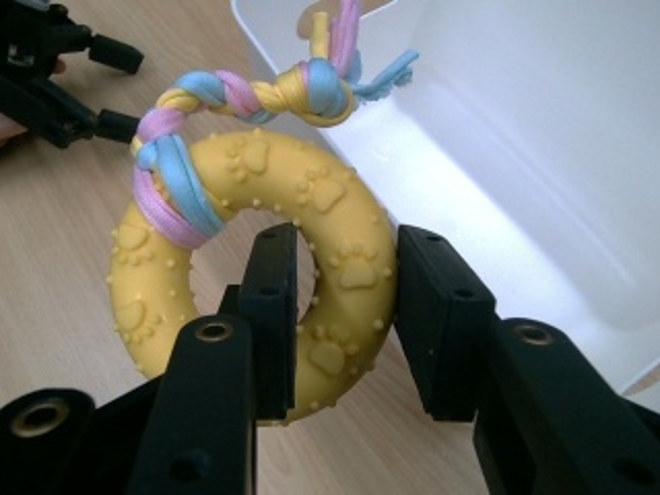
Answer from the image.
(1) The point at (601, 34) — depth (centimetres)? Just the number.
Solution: 25.1
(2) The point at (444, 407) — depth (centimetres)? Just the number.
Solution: 8.1
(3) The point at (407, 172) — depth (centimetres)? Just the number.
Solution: 34.0
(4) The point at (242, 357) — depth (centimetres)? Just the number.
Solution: 6.4
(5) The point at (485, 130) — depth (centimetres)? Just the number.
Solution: 34.8
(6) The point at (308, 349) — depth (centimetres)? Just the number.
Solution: 9.6
